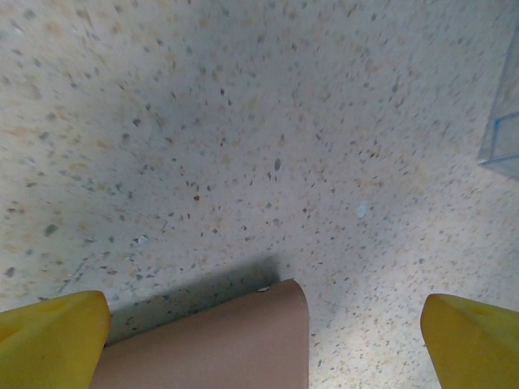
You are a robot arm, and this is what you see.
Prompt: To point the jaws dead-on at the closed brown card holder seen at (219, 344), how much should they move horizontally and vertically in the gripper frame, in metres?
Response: The sideways and vertical offset from the gripper's axis to the closed brown card holder seen at (219, 344) is 0.019 metres to the left and 0.044 metres down.

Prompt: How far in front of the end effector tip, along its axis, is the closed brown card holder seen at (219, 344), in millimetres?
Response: Along where the gripper points, the separation between its tips and the closed brown card holder seen at (219, 344) is 22 millimetres.

